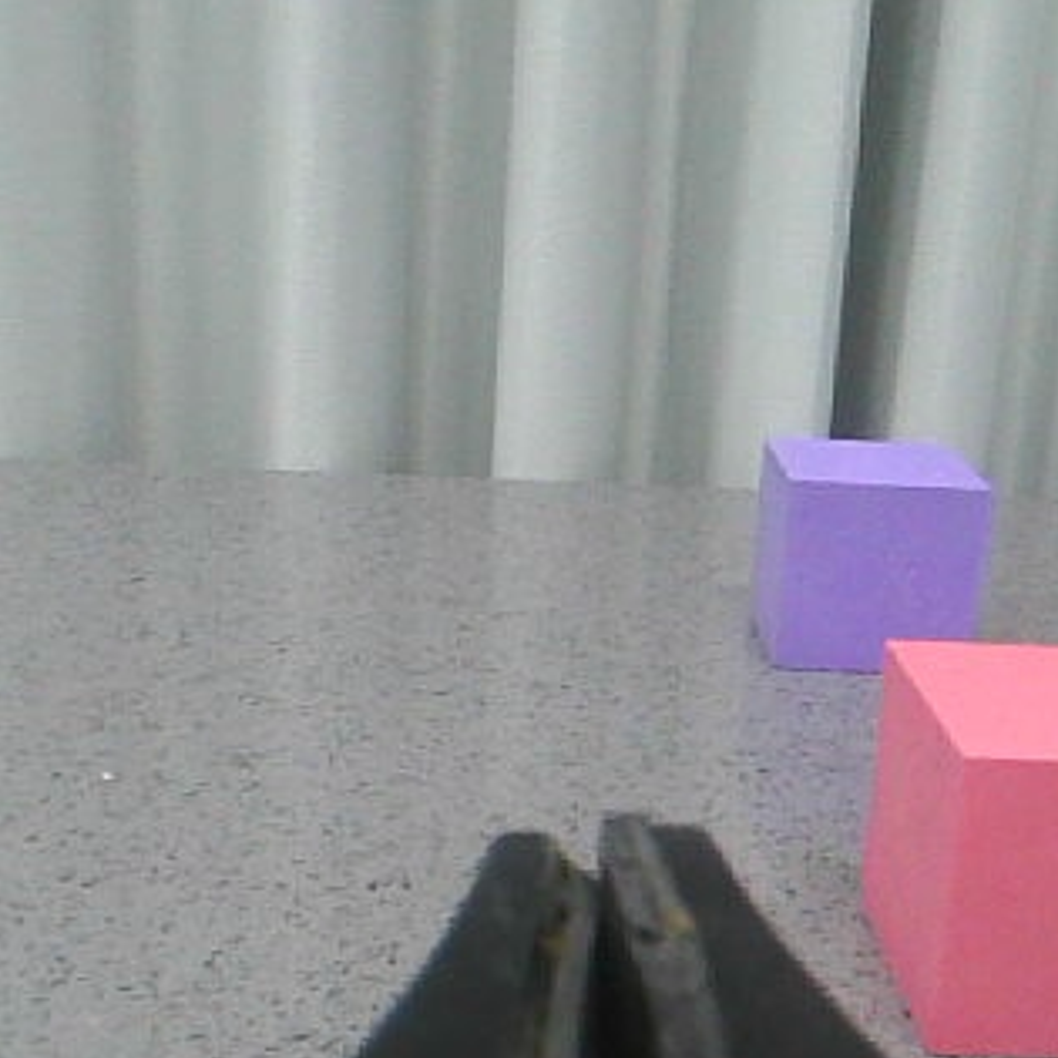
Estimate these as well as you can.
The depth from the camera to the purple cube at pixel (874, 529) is 0.492 meters.
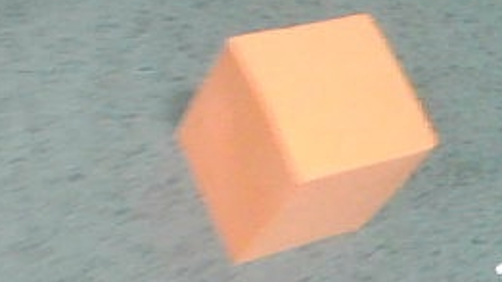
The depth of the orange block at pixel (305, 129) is 0.316 meters.
